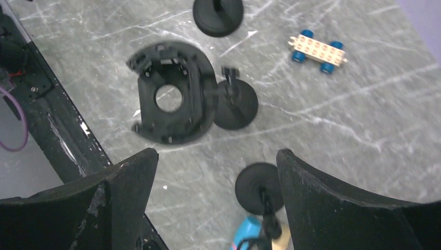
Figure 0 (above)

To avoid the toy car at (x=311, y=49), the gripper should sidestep left.
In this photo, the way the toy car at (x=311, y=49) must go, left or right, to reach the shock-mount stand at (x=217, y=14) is left.
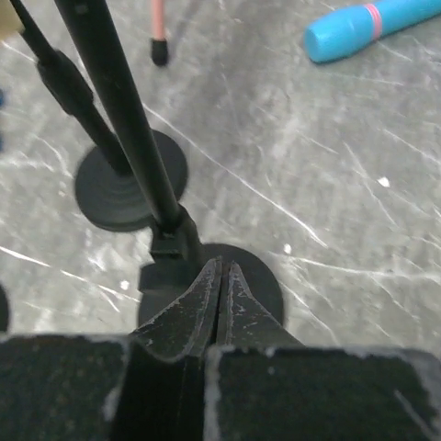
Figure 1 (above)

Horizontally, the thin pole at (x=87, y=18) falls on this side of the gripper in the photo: left
